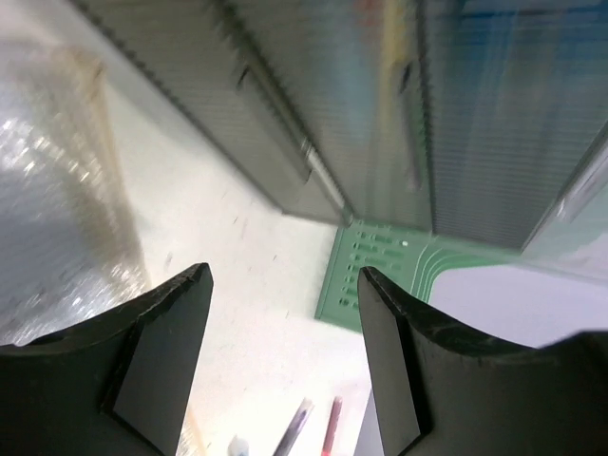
the surface at <557, 29> observed depth (inches) ... 3.2
the surface at <283, 299> observed depth (inches) ... 12.5
the surface at <209, 350> observed depth (inches) ... 9.1
the surface at <419, 90> observed depth (inches) ... 4.4
the surface at <503, 115> observed depth (inches) ... 4.3
the surface at <292, 103> observed depth (inches) ... 5.4
the surface at <373, 79> z distance from camera (inches) ... 4.4
distance the surface at <292, 103> to the surface at <283, 299> (inches) ... 8.2
